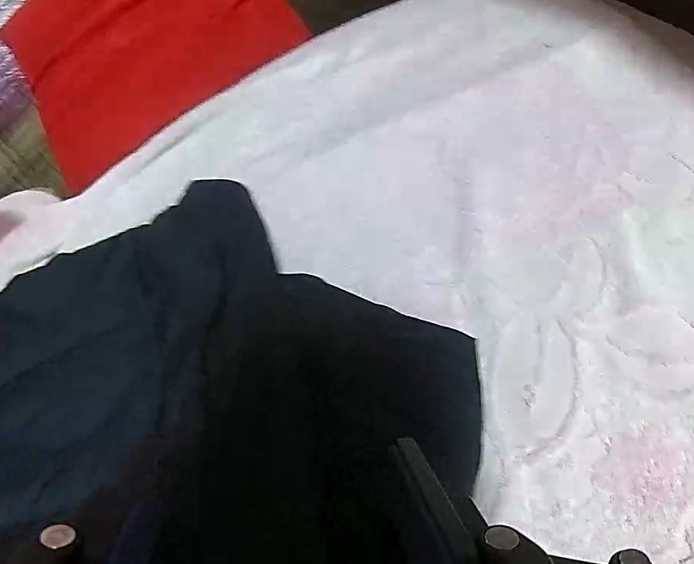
Relative to the camera, is point <574, 453> nearer than point <108, 280>? Reply YES or NO.
YES
Relative to the camera, is point <40, 52> nearer than point <227, 171>? Reply YES or NO.
NO
How far from the camera would you say point <97, 212> is? Answer in a sentence.
Measured from the camera, point <97, 212> is 45.5 cm away.
Point <496, 370> and point <595, 66>: which one is nearer to the camera? Answer in a sentence.
Of point <595, 66> and point <496, 370>, the one nearer the lens is point <496, 370>.
distance from point <227, 171> to point <595, 66>? Answer in a sentence.
A string stretched from point <227, 171> to point <595, 66> would measure 30.4 cm.
